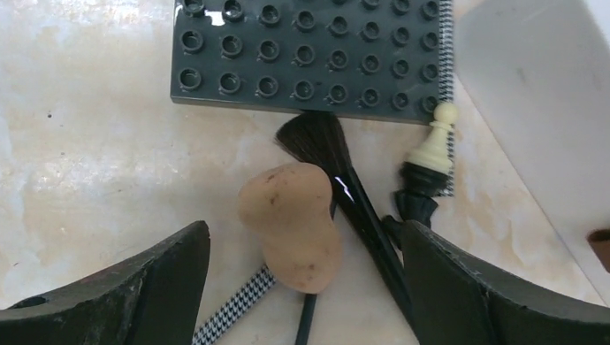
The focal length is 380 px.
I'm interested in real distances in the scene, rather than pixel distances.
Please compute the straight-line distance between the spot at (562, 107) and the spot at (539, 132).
20 millimeters

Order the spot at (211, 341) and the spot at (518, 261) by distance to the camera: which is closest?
the spot at (211, 341)

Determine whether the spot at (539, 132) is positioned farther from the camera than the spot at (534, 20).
yes

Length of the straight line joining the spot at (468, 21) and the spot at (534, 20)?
42 millimeters

